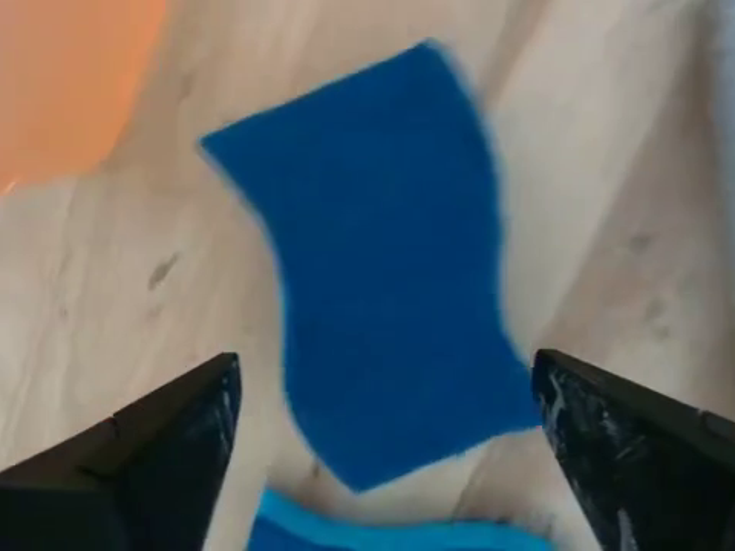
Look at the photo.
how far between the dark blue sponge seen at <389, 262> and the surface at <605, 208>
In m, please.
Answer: 0.063 m
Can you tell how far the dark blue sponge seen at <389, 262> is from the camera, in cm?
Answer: 14.4 cm
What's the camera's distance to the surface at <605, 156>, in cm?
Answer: 14.2 cm
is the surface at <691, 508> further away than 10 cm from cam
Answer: No
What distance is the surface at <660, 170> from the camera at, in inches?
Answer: 5.6 in
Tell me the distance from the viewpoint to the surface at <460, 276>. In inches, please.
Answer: 5.7 in
